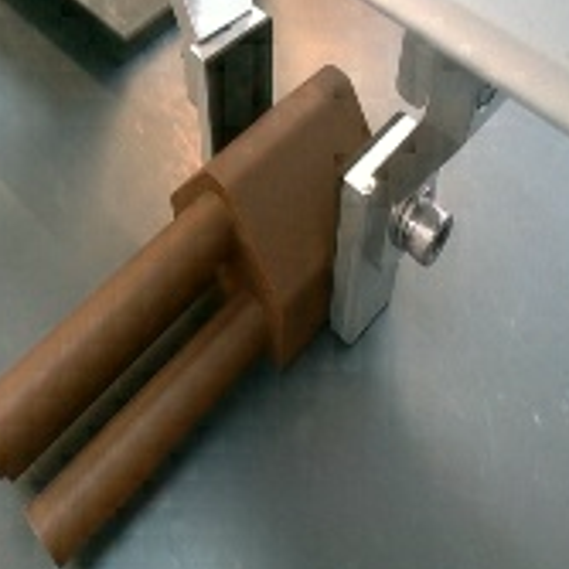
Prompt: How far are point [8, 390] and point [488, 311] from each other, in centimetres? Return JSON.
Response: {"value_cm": 11.8}

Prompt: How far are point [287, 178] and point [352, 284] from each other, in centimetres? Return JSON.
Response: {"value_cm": 2.3}

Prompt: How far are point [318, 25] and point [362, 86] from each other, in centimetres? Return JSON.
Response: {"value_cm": 3.1}

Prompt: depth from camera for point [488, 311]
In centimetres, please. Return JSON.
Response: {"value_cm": 14.4}

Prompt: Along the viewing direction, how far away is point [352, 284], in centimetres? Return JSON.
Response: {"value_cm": 12.4}

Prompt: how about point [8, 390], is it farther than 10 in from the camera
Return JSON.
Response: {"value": false}

